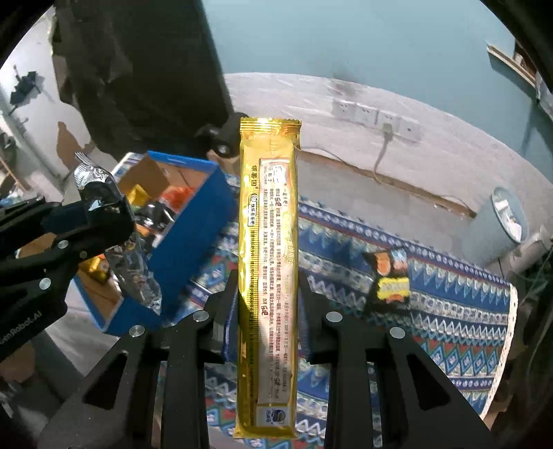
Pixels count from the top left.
| deeper of the surface at (250, 289) and the surface at (347, 161) | surface at (347, 161) |
| the surface at (107, 146) depth (from camera) (centimeters) | 65.4 |
| the surface at (167, 129) camera distance (centimeters) | 69.6 |
